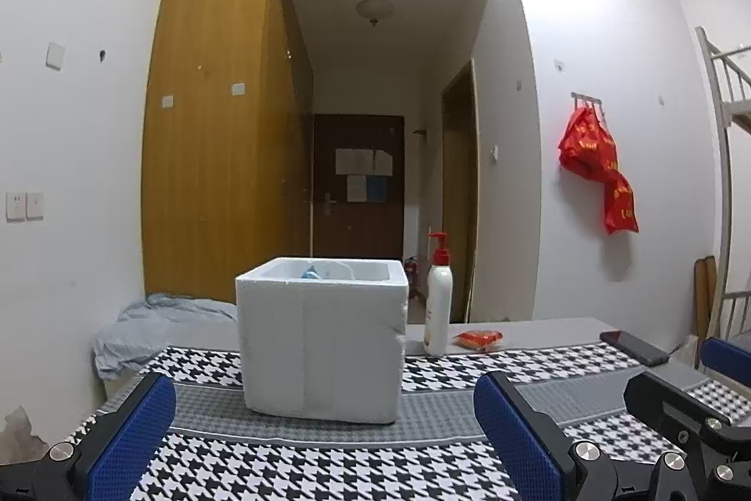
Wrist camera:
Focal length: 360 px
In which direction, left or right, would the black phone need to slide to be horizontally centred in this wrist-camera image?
left
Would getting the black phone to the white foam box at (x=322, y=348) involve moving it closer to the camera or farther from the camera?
closer
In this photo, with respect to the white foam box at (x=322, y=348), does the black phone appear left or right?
right
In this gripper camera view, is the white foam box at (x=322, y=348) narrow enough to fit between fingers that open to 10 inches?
yep
